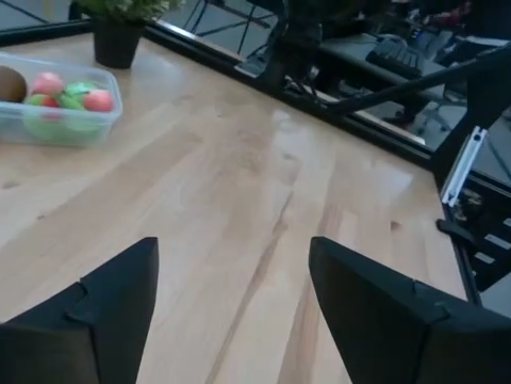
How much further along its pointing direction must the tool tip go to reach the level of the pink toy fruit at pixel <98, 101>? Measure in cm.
30.4 centimetres
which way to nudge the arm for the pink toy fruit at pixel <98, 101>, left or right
Left
